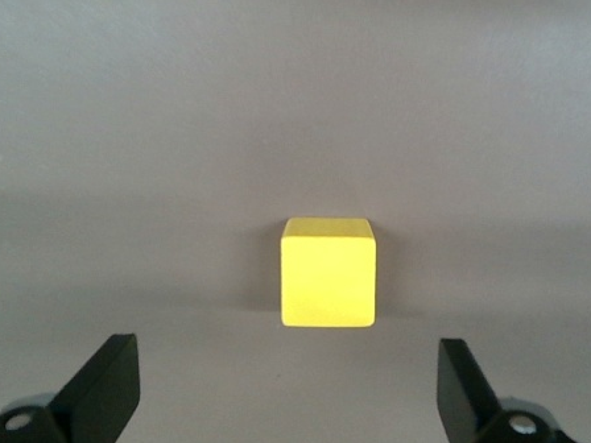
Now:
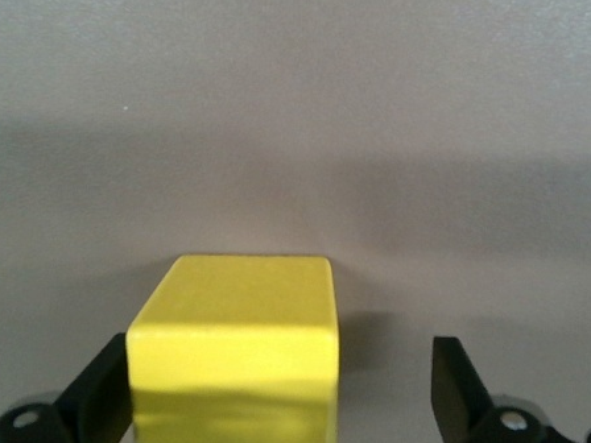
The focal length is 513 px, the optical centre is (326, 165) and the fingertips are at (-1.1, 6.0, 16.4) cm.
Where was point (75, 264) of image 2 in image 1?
[235, 223]
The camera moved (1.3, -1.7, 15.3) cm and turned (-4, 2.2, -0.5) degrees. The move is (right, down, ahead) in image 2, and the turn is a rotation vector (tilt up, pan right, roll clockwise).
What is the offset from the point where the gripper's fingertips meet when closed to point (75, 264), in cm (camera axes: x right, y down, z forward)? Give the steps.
Match in image 1: (235, 223)
Lens distortion: small
Without the rotation = (235, 223) rotated by (4, -2.2, 0.5) degrees = (215, 186)
Parallax in x = 215 - 75 = 140 px
Pixels from centre = 215 - 326 = -111 px
Depth = (focal length × move right - pixels from centre × move ahead) / parallax = (513 × 1.3 - (-111) × 15.3) / 140 = (666.9 - (-1698.3)) / 140 = 2365.2 / 140 = 16.9 cm
Right of the camera = (x - centre x) × depth / focal length = (75 - 326) × 16.9 / 513 = -8.3 cm
Down from the camera = (y - centre y) × depth / focal length = (264 - 165) × 16.9 / 513 = 3.3 cm
From the fingertips = (right, down, depth) - fingertips = (-8.3, 3.3, 16.9) - (-1.1, 6.0, 16.4) = (-7.2, -2.7, 0.5) cm
Between the fingers? no
